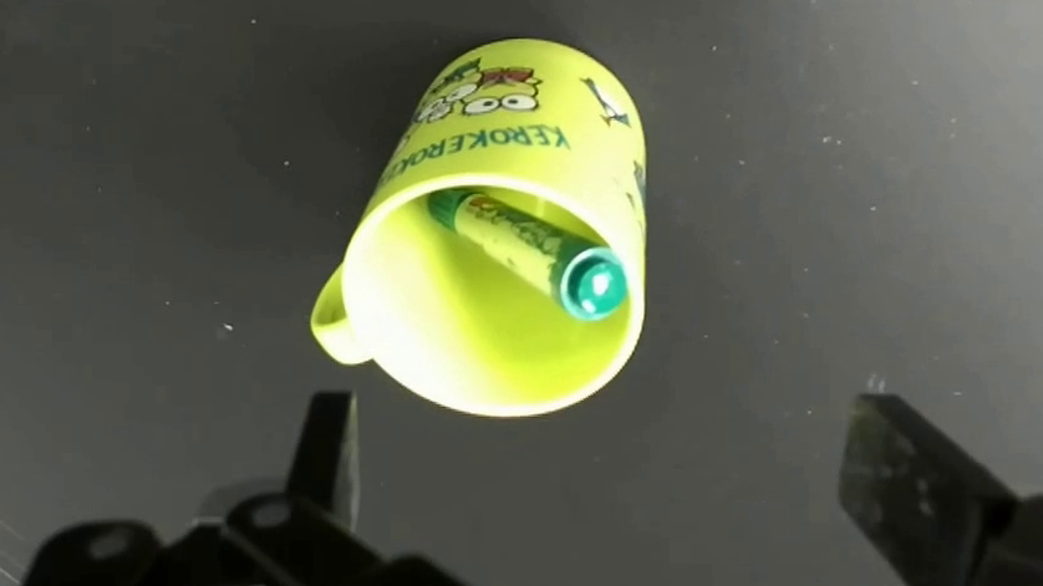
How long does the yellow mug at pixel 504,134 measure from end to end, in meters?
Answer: Around 0.124 m.
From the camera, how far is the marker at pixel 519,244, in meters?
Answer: Around 0.263 m.
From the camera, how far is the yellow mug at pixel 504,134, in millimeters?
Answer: Around 254 mm.
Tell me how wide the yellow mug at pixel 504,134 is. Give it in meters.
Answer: Around 0.083 m.
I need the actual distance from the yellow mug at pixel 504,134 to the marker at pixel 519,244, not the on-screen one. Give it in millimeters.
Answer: Around 32 mm.
